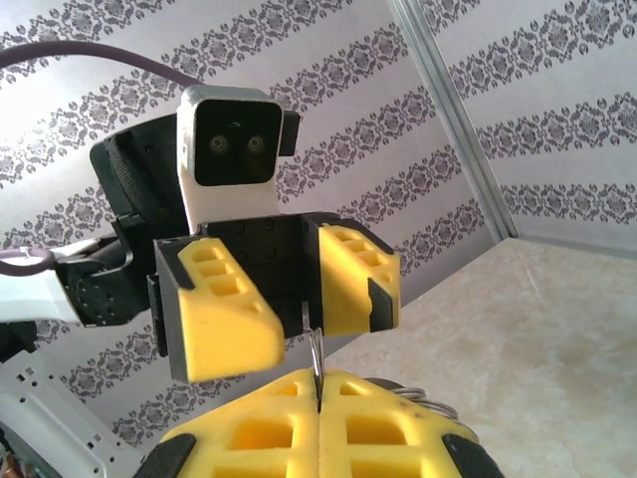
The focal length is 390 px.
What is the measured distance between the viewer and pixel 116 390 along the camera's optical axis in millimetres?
757

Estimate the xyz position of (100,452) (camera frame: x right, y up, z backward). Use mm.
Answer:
(-248, -237, -439)

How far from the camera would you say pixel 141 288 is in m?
0.270

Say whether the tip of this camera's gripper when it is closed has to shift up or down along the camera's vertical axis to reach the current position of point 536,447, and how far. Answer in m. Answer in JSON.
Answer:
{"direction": "down", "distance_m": 0.177}

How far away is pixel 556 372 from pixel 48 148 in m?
0.850

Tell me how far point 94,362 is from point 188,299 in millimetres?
756

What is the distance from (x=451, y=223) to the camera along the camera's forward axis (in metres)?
0.868

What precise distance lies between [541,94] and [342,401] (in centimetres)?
69.5

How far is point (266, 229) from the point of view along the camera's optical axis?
0.202 m

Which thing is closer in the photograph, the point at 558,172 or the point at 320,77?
the point at 558,172

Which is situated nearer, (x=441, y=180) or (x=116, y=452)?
(x=116, y=452)

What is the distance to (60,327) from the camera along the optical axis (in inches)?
28.28

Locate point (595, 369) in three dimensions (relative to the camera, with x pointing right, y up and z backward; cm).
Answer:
(32.0, -14.6, -44.8)

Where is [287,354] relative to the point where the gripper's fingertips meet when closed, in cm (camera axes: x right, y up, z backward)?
(-6.6, -19.5, -72.1)

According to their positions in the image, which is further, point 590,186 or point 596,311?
point 590,186

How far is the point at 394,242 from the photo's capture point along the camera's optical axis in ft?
2.770

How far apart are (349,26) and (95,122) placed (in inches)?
19.96

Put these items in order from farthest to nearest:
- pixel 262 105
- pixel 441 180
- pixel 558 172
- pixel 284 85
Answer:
pixel 441 180 → pixel 284 85 → pixel 558 172 → pixel 262 105

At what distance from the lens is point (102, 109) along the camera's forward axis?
684 millimetres

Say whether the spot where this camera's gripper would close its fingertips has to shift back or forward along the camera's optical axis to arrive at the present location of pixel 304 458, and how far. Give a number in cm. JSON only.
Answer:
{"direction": "back", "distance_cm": 3.5}

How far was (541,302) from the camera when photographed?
1.970 ft

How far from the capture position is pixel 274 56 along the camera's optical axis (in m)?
0.736

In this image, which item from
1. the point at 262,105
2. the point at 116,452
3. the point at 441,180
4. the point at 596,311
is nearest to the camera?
the point at 262,105

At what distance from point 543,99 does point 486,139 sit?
0.585ft

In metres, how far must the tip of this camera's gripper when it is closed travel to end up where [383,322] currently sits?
0.071

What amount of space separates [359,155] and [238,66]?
11.33 inches

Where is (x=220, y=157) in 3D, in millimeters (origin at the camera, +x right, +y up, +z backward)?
(-48, 41, -189)
